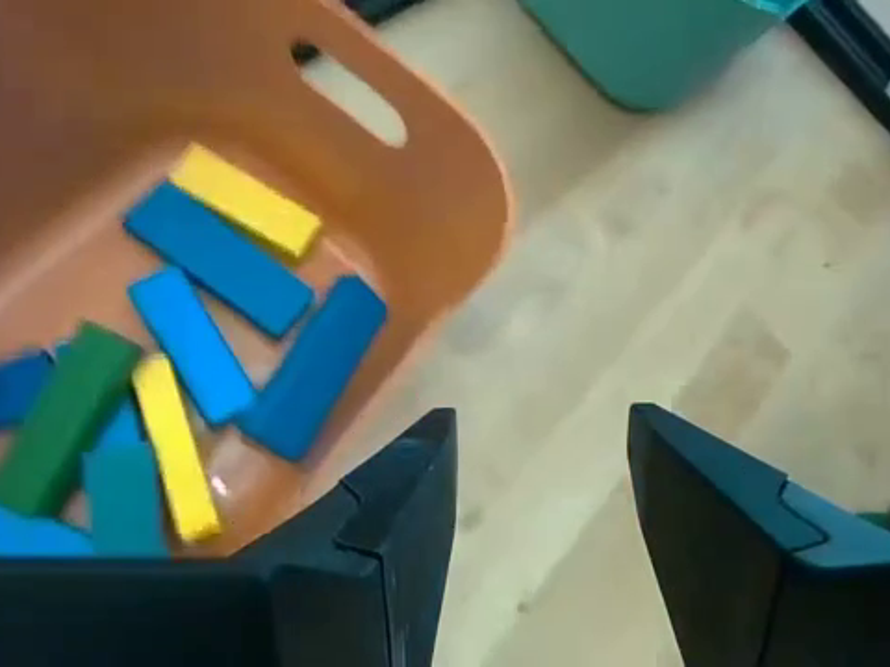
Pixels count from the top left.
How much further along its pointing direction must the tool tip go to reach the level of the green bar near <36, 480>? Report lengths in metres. 0.093m.
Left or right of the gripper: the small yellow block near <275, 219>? Left.
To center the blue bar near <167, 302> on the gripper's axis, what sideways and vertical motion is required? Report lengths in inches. Left: 6.0in, down: 0.8in.
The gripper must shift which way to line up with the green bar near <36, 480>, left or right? Left.
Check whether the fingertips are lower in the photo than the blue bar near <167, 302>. Yes.
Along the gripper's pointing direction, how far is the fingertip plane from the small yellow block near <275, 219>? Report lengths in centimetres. 20.4cm.
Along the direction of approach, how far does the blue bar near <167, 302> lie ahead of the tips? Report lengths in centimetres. 16.0cm.
